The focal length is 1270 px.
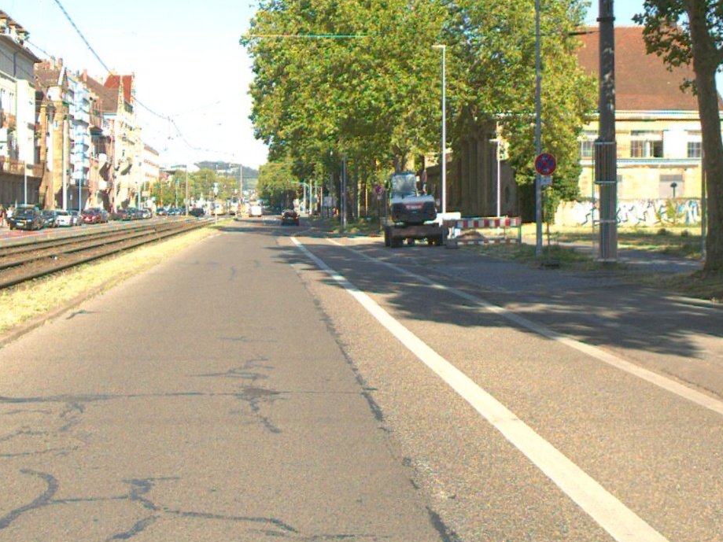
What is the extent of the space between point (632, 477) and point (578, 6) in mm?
65983

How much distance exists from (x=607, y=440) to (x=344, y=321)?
343 inches

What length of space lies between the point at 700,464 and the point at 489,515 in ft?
7.35

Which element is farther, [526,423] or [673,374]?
[673,374]

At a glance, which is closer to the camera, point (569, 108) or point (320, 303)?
point (320, 303)

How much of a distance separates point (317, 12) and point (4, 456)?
58.4 metres

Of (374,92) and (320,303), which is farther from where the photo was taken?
(374,92)

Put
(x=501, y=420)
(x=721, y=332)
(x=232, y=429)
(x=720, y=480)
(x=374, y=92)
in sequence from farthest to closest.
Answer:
(x=374, y=92) > (x=721, y=332) > (x=501, y=420) > (x=232, y=429) > (x=720, y=480)

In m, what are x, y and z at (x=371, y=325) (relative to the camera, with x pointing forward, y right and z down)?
(17.13, 0.13, 0.69)

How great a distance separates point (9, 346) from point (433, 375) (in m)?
4.68

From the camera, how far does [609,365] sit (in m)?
13.5

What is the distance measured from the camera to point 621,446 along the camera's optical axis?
28.4 ft

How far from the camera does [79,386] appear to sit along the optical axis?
10758 millimetres

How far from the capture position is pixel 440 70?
6202cm

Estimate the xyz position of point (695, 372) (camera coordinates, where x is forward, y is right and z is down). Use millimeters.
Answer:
(12950, 3309, 951)

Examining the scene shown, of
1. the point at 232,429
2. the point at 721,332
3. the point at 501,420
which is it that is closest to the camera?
the point at 232,429

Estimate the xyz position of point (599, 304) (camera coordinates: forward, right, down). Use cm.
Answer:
(2082, 381, 51)

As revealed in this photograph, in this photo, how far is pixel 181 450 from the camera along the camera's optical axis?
804 centimetres

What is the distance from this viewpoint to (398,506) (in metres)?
6.66

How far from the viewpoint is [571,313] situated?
779 inches

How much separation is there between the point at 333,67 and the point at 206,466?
5380cm

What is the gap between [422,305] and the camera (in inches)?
825

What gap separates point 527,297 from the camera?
22.6 m
